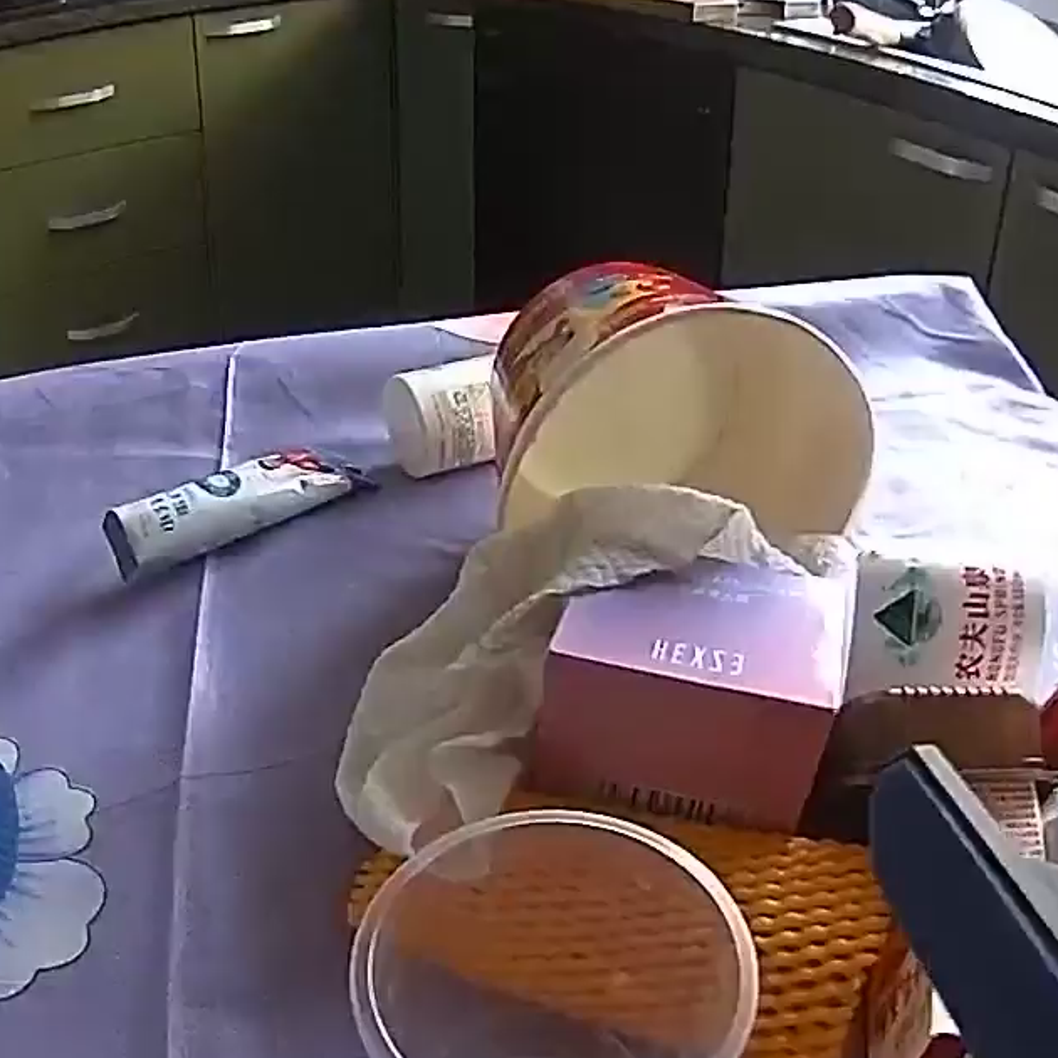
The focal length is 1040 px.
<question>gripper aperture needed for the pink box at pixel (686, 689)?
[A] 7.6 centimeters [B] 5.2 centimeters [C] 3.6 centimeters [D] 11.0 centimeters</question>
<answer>[A]</answer>
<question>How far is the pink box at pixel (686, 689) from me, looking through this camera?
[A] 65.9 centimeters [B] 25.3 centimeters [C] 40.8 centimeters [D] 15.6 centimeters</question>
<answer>[B]</answer>
